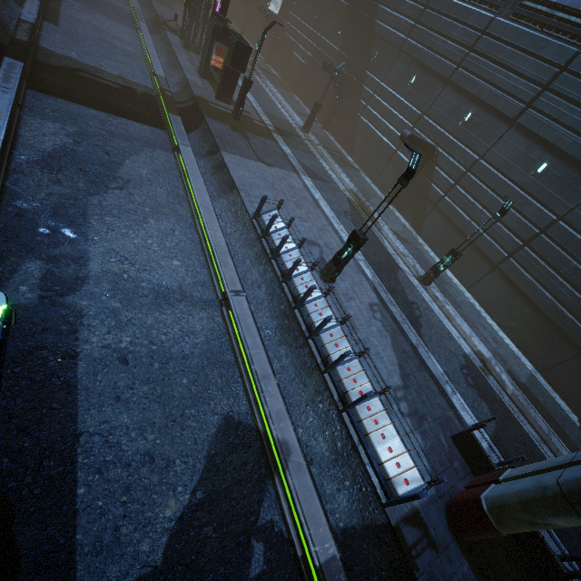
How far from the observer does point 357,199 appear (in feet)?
67.7

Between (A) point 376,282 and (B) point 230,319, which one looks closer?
(B) point 230,319

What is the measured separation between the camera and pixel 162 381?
299 inches

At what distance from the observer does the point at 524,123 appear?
54.7ft

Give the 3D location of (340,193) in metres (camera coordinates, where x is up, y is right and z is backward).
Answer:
(6.61, 3.44, -19.86)

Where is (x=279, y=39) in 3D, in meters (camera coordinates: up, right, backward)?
(32.11, -1.45, -37.16)

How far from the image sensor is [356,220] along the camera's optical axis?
1809 centimetres

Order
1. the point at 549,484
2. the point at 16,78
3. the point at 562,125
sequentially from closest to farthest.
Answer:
the point at 549,484 → the point at 16,78 → the point at 562,125

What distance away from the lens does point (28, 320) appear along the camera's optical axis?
705cm

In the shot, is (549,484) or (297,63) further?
(297,63)

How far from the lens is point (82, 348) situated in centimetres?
722

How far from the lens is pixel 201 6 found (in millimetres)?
24844

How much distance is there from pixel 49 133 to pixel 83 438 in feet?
40.0

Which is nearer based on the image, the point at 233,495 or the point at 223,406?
the point at 233,495

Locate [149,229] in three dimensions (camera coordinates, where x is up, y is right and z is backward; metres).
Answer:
(2.30, -5.29, -10.89)

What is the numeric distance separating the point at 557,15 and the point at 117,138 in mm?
24175

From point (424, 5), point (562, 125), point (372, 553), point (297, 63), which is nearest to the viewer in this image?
point (372, 553)

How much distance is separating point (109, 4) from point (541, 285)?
41.5 metres

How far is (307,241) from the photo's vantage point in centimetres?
1355

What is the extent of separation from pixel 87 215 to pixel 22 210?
165 centimetres

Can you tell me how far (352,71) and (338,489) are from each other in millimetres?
32702

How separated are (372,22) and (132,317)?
3184 centimetres

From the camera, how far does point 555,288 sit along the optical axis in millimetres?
15555
